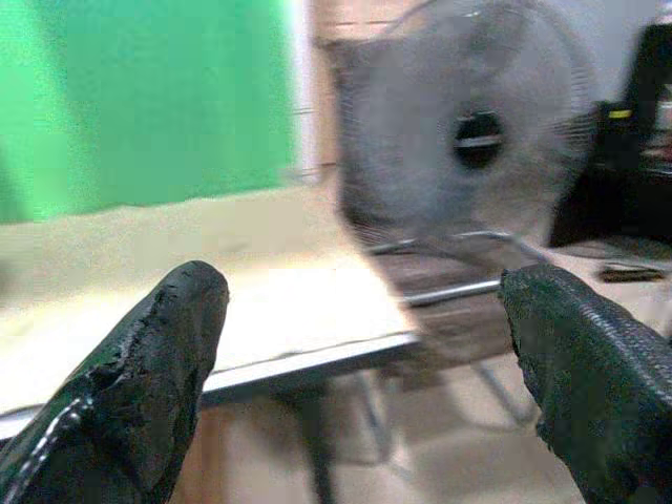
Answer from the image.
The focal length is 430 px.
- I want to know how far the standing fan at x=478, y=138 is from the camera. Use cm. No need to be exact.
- 69 cm from the camera.
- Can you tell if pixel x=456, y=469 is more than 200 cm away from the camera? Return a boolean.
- false
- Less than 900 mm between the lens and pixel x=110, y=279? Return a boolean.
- true
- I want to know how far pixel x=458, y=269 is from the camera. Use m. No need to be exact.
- 0.88 m.
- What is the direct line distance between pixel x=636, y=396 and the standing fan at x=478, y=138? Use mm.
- The distance is about 692 mm.
